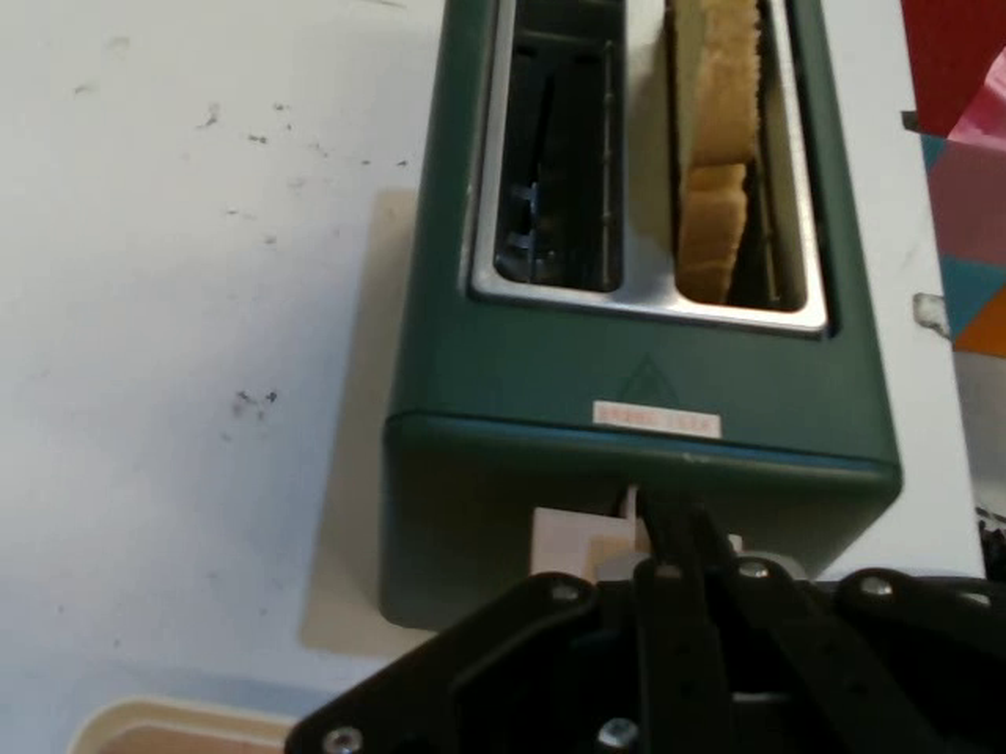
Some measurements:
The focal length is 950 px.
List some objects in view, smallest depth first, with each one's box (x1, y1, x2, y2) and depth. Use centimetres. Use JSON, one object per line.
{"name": "bread slice", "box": [671, 0, 759, 176], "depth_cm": 22.4}
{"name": "green toaster", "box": [380, 0, 901, 628], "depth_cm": 23.0}
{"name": "bread slice", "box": [676, 163, 747, 303], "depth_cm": 23.9}

